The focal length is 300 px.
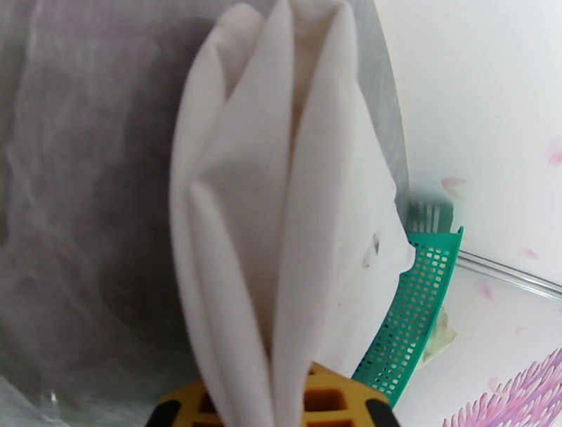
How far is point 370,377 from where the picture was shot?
391 millimetres

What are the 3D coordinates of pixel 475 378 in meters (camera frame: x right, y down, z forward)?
(0.478, 0.374, 0.482)

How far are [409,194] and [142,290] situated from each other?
460 millimetres

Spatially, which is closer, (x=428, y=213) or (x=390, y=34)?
(x=390, y=34)

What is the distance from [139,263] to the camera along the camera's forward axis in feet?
0.254

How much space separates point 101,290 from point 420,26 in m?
0.253

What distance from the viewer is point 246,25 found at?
0.252ft

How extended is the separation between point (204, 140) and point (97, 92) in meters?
0.030

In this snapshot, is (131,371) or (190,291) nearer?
(190,291)

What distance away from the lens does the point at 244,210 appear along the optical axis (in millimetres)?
68

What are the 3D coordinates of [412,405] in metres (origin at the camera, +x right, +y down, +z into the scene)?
(0.333, 0.441, 0.529)

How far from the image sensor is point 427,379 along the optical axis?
0.540 meters

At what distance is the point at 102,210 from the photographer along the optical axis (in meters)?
0.064

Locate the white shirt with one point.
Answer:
[281, 211]

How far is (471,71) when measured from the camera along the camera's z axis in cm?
17.8

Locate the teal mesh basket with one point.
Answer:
(414, 310)

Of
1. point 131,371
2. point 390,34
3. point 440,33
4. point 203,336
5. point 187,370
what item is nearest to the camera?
point 203,336

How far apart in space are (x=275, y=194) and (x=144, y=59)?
4.8 centimetres

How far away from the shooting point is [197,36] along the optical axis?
6.9 cm
